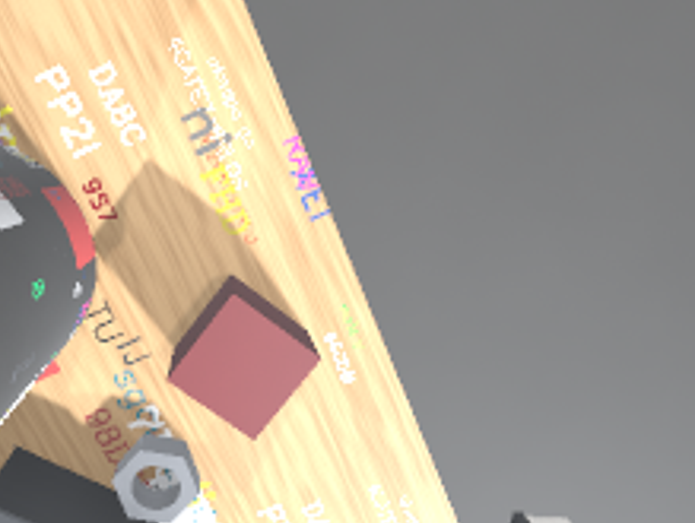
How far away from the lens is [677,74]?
22.6cm

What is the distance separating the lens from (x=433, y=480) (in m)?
0.23

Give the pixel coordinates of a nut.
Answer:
[150,499]

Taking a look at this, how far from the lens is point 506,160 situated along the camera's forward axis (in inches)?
8.62

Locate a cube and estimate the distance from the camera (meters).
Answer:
[242, 359], 0.178 meters

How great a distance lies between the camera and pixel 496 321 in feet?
0.74
